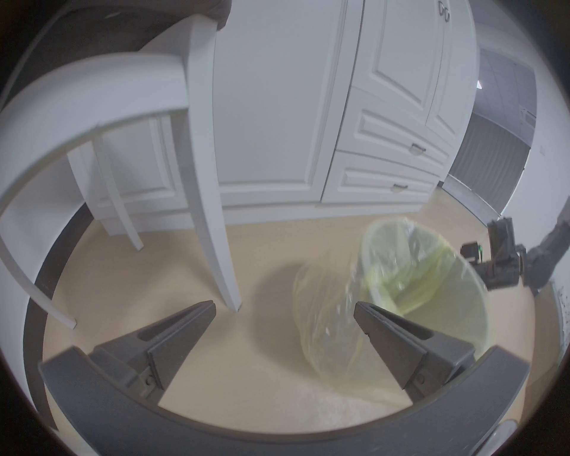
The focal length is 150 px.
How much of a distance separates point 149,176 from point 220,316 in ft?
1.284

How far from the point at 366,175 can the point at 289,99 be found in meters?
0.367

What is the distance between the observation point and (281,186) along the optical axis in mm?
454

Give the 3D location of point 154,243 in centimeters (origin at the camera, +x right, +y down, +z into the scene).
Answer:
(-41.7, 4.8, 40.2)

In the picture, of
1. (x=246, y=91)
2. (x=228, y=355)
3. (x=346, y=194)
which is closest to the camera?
(x=228, y=355)

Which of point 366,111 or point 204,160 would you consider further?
point 366,111

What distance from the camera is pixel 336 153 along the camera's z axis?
41.6 cm

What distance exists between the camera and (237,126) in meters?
0.307

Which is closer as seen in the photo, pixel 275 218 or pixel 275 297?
pixel 275 297

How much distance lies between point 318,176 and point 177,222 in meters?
0.475

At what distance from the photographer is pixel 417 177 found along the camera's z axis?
57.2cm

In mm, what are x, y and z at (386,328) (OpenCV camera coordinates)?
(48, 48, 57)

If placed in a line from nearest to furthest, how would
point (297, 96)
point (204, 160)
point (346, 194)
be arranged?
1. point (204, 160)
2. point (297, 96)
3. point (346, 194)

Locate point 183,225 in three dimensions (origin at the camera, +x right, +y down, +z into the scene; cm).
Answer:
(-33.7, -0.9, 45.5)

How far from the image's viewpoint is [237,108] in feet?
0.915

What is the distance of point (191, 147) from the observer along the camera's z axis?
0.096 metres

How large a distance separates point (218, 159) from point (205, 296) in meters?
0.334

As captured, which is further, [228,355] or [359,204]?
[359,204]

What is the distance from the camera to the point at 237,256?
419mm

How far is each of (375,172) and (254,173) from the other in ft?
1.424

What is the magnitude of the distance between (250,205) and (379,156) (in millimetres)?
473

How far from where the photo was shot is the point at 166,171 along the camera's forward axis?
0.320 m

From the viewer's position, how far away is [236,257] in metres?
0.415
